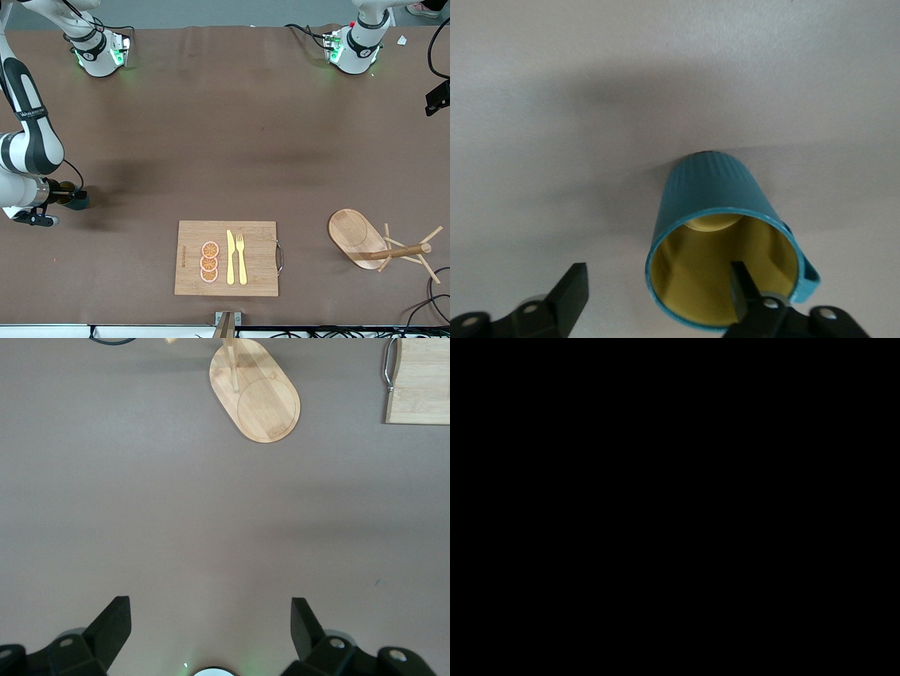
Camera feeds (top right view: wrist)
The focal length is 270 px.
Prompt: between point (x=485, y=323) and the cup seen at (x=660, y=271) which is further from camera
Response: That's the cup seen at (x=660, y=271).

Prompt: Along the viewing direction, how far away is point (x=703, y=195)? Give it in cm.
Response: 14.4 cm, roughly.

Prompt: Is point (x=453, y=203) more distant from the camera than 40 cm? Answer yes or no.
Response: no

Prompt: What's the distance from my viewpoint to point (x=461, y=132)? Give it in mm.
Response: Roughly 211 mm from the viewpoint.

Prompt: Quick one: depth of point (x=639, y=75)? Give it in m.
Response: Maybe 0.191 m.

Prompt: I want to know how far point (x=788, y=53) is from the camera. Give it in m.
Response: The depth is 0.182 m.

